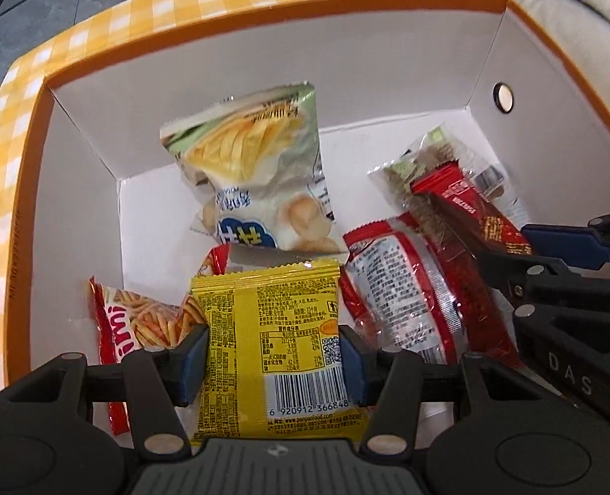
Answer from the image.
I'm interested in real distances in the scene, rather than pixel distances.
Q: how far between point 591,125 and point 354,415
A: 194 mm
Q: Need to know the nearer one: point 538,284 or point 184,78.
A: point 538,284
Q: How far does the camera sit from the red-and-white packet at 397,290? (Use "absent" if it's out of view.)
A: 203 mm
Q: Point to a white box, then give the depth in millimetres. (Use "absent" if it's out of view.)
A: 377,76, 232 mm
Q: Check whether the camera can see a yellow packet.
A: yes
